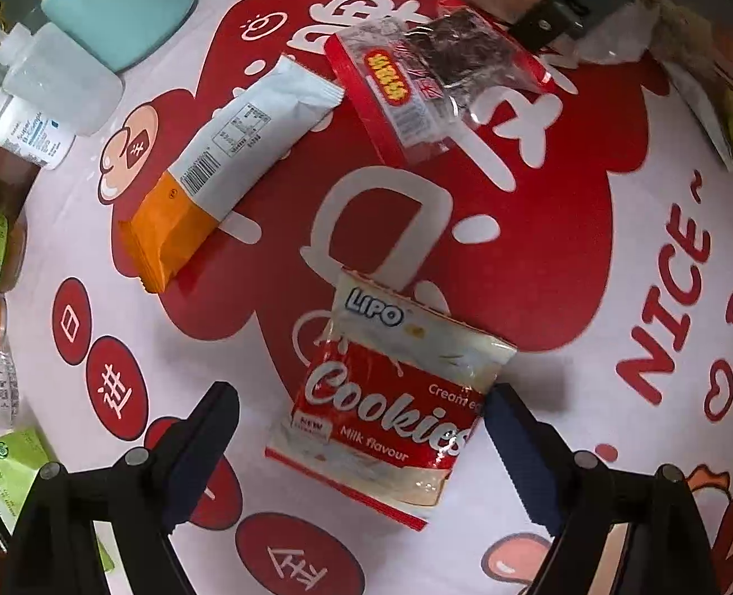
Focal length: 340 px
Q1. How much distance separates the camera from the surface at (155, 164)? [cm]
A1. Approx. 16.6cm

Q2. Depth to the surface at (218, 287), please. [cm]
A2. Approx. 14.4cm

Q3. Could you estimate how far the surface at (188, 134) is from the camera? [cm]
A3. Approx. 16.4cm

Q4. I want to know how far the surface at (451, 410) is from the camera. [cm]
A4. Approx. 11.0cm

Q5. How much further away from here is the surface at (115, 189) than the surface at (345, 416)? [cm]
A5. Approx. 5.7cm

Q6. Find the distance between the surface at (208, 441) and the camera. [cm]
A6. Approx. 8.8cm

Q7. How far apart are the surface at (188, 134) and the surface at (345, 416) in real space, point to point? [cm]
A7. Approx. 17.3cm

